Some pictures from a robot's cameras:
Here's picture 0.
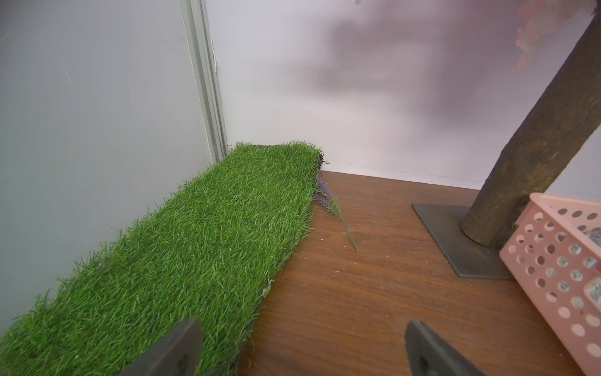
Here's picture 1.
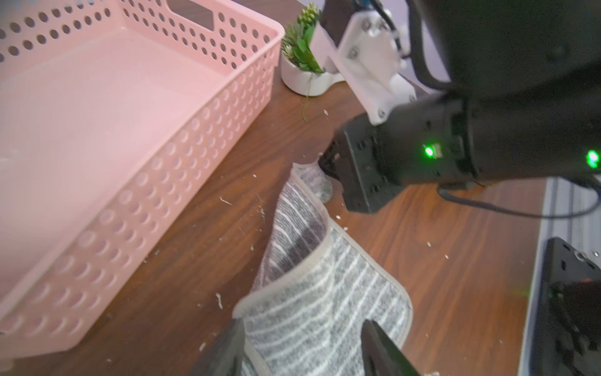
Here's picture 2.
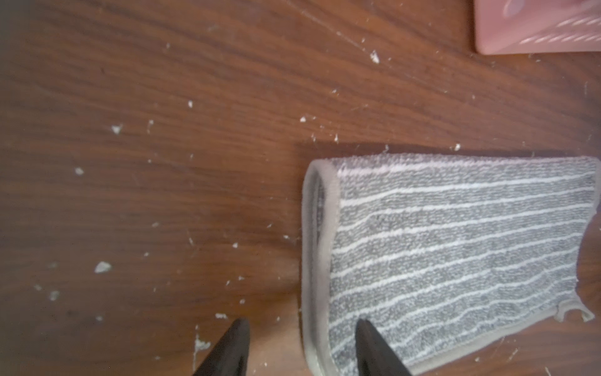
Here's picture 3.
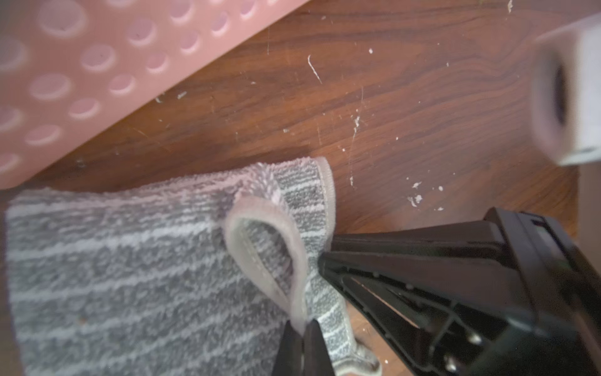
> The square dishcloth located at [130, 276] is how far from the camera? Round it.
Approximately 0.08 metres.
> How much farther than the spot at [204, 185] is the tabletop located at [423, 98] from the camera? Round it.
Approximately 0.07 metres.
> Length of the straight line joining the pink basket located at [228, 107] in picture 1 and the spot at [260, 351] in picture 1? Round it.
Approximately 0.19 metres.
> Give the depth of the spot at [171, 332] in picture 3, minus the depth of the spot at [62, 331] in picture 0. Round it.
-0.08 metres.
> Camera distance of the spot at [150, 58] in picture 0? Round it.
Approximately 0.33 metres.
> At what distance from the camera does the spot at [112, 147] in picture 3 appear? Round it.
Approximately 0.09 metres.
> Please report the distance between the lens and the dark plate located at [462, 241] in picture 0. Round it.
Approximately 0.30 metres.
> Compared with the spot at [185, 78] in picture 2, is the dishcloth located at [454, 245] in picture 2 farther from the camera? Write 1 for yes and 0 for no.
1
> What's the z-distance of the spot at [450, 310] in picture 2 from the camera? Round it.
Approximately 0.15 metres.
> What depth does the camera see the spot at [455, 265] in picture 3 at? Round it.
Approximately 0.09 metres.
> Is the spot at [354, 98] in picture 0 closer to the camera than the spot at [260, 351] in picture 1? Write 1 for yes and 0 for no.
0
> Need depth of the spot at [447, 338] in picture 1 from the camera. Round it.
Approximately 0.20 metres.
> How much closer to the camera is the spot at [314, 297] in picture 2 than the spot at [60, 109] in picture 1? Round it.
0.11 metres.
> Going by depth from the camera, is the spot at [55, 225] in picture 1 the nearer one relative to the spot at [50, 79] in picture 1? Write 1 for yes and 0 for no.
1
